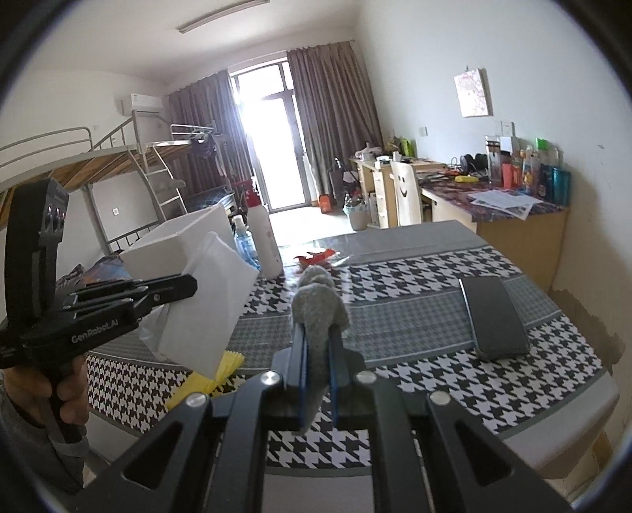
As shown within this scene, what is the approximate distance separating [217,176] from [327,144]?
1.855 m

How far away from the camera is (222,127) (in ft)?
10.441

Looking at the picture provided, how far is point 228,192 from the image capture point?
3485 millimetres

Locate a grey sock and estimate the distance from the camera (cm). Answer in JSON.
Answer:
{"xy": [319, 299], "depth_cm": 11.8}

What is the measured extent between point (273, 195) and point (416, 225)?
3683 millimetres

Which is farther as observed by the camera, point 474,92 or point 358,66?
point 358,66

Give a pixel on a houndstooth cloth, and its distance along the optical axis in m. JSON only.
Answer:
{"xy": [434, 272], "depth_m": 0.387}

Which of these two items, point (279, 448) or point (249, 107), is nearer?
point (279, 448)

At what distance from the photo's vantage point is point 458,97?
3.576 ft

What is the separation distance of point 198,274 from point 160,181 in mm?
2230

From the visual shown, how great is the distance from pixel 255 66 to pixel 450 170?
3634 millimetres

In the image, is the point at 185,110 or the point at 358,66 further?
the point at 185,110

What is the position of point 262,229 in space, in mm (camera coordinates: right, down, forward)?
(-99, -74, 437)

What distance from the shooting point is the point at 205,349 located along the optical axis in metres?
0.180

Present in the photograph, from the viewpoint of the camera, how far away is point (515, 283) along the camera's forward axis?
11.92 inches

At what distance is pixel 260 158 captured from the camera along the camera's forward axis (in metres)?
3.639

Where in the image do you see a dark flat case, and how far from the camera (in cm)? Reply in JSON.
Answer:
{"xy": [493, 315], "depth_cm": 24.7}

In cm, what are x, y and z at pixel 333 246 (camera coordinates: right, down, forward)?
(4.1, -5.1, 55.7)

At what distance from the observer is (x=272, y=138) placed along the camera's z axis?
11.481 ft

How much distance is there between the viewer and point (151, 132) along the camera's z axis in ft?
8.827
